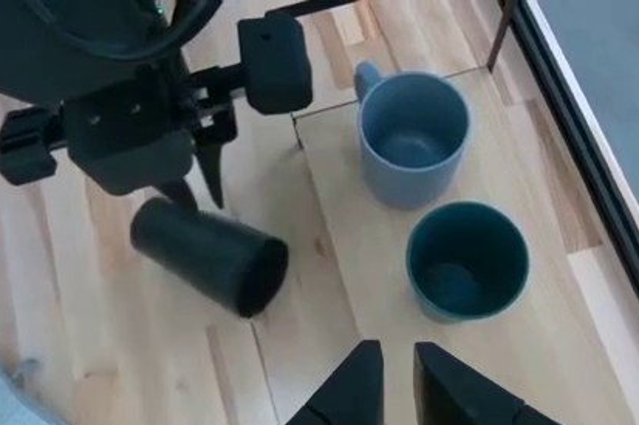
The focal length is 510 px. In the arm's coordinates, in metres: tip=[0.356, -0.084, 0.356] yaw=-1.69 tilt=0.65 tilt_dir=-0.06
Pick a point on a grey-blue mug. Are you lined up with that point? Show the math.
Grey-blue mug: pixel (413, 118)
Where the gripper would land, going straight down: (392, 409)
Gap right in the picture ≈ 0.022 m
Gap up in the picture ≈ 0.246 m
Picture right, in the arm's axes = (cos(yaw), sin(yaw)) = (cos(-1.69), sin(-1.69)) = (-0.119, -0.993)
Picture up, in the arm's axes = (-sin(yaw), cos(yaw)) = (0.993, -0.119)
Move = gap right × picture right + gap up × picture up = 0.022 × (-0.119, -0.993) + 0.246 × (0.993, -0.119) = (0.242, -0.051) m
New position = tip + move = (0.356, -0.084) + (0.242, -0.051) = (0.598, -0.135) m
Length of the move = √(0.242² + (-0.051)²) = 0.247 m
Lined up (within 0.02 m)? 0.247 ≥ 0.02, so no
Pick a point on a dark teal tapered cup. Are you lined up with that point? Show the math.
Dark teal tapered cup: pixel (468, 249)
Where the gripper would land, going straight down: (392, 409)
Gap right in the picture ≈ 0.063 m
Gap up in the picture ≈ 0.124 m
Picture right, in the arm's axes = (cos(yaw), sin(yaw)) = (cos(-1.69), sin(-1.69)) = (-0.119, -0.993)
Picture up, in the arm's axes = (-sin(yaw), cos(yaw)) = (0.993, -0.119)
Move = gap right × picture right + gap up × picture up = 0.063 × (-0.119, -0.993) + 0.124 × (0.993, -0.119) = (0.116, -0.077) m
New position = tip + move = (0.356, -0.084) + (0.116, -0.077) = (0.472, -0.161) m
Length of the move = √(0.116² + (-0.077)²) = 0.139 m
Lined up (within 0.02 m)? 0.139 ≥ 0.02, so no
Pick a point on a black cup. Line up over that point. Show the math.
Black cup: pixel (220, 254)
Where the gripper would land, going straight down: (392, 409)
Gap right in the picture ≈ -0.136 m
Gap up in the picture ≈ 0.116 m
Picture right, in the arm's axes = (cos(yaw), sin(yaw)) = (cos(-1.69), sin(-1.69)) = (-0.119, -0.993)
Picture up, in the arm's axes = (-sin(yaw), cos(yaw)) = (0.993, -0.119)
Move = gap right × picture right + gap up × picture up = -0.136 × (-0.119, -0.993) + 0.116 × (0.993, -0.119) = (0.131, 0.121) m
New position = tip + move = (0.356, -0.084) + (0.131, 0.121) = (0.487, 0.037) m
Length of the move = √(0.131² + 0.121²) = 0.178 m
Already lined up (within 0.02 m)? 0.178 ≥ 0.02, so no
